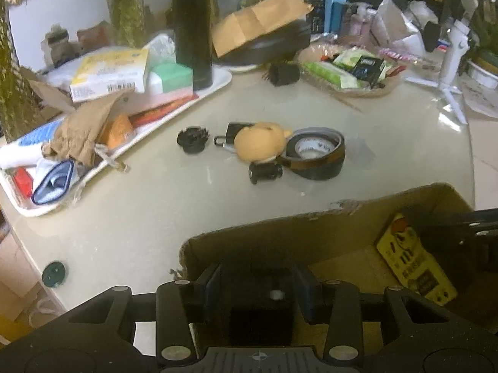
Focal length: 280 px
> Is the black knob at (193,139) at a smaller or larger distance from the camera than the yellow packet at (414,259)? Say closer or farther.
farther
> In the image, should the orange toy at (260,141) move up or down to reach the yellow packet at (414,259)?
down
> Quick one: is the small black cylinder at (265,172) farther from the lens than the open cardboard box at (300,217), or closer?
farther
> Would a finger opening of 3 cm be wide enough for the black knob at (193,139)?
No
